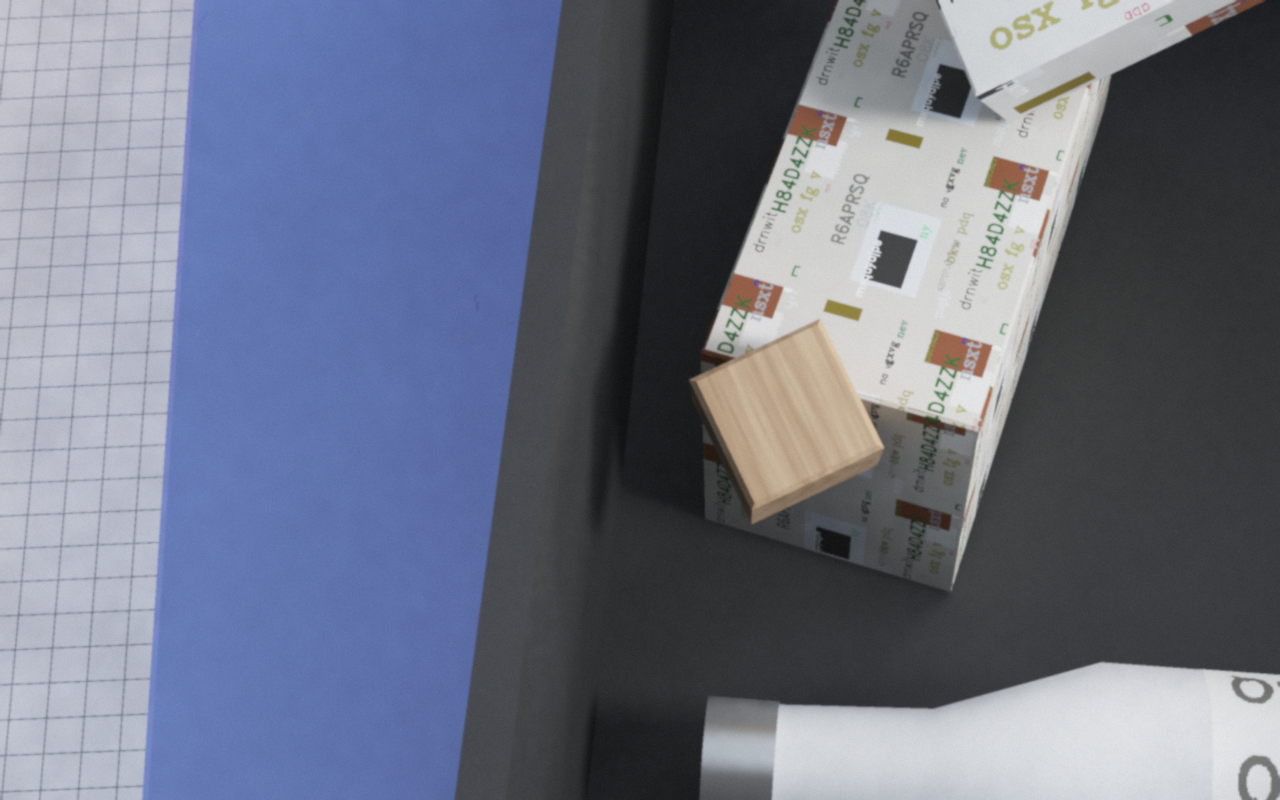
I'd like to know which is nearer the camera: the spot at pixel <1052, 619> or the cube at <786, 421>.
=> The cube at <786, 421>
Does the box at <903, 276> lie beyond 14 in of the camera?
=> Yes
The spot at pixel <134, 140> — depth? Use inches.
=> 59 in
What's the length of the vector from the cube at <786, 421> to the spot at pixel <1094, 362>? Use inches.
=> 6 in
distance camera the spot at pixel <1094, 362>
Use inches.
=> 28 in
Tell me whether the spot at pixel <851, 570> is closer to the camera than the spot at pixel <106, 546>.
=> Yes
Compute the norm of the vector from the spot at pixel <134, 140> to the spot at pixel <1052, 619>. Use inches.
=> 37 in
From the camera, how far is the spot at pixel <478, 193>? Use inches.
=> 29 in
